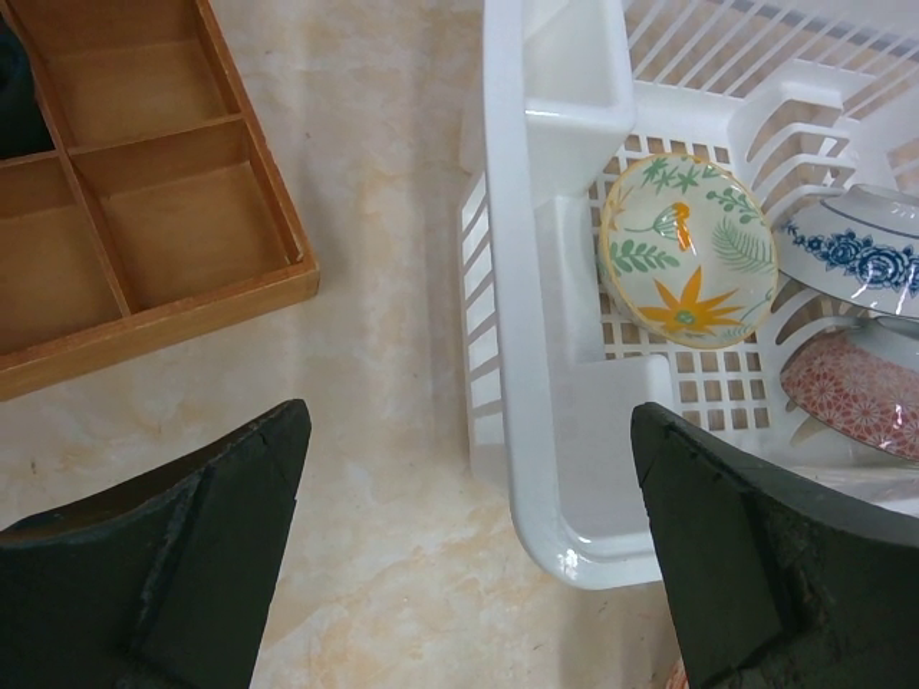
Where's the pink patterned bowl near (853, 379) relative to the claw, left or right?
A: right B: left
A
Tell me whether the jaws would still fall short of the pink patterned bowl near (853, 379) once pushed 5.8 cm along their axis.
A: No B: Yes
B
